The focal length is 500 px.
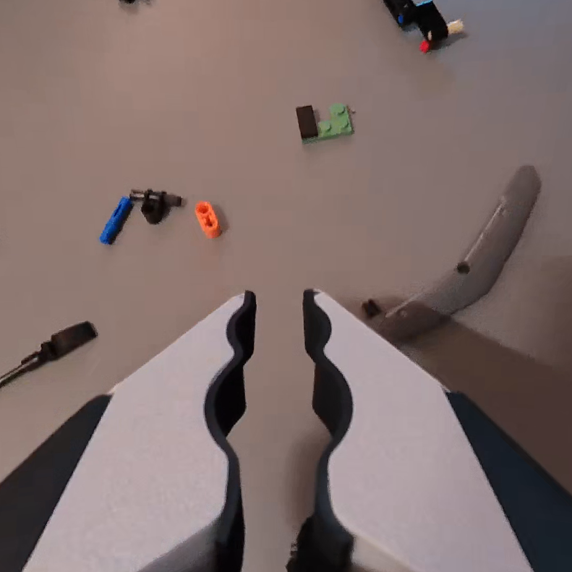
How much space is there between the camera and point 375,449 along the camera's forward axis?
0.261 ft

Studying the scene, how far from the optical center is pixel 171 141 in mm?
253

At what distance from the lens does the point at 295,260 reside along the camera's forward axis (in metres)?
0.224

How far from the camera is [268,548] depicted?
17.7cm

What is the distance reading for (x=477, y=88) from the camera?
252 millimetres

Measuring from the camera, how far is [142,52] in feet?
0.904
